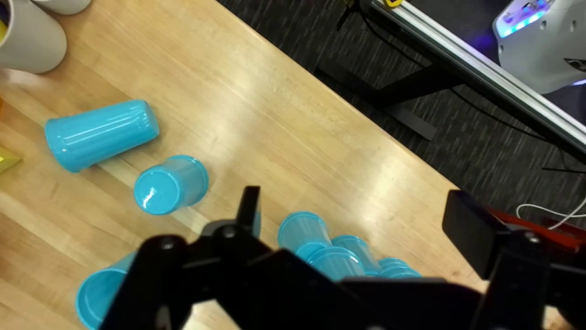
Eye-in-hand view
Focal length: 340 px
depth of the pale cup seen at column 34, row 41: 396 millimetres
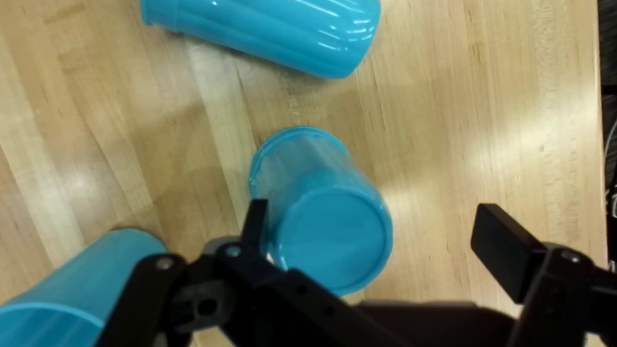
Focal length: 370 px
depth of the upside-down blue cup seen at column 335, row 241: 158 millimetres
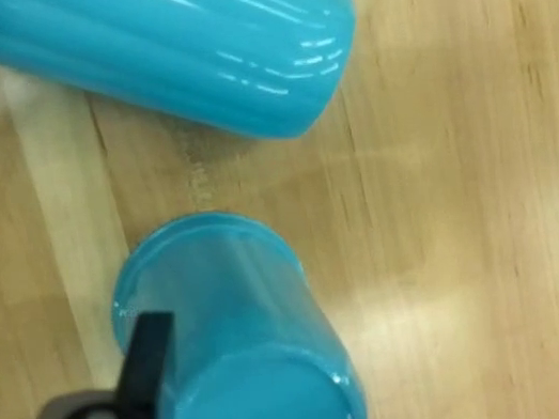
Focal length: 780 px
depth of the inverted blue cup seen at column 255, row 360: 184 millimetres
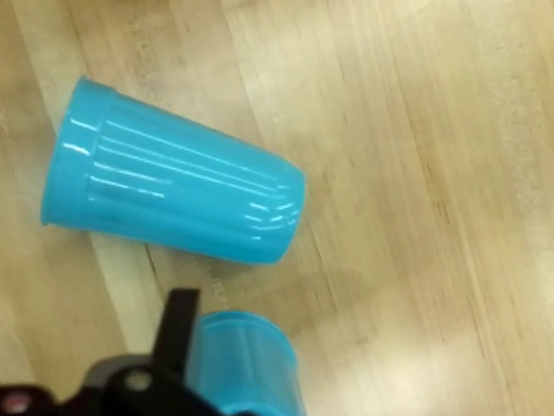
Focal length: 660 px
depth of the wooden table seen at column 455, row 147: 392 millimetres
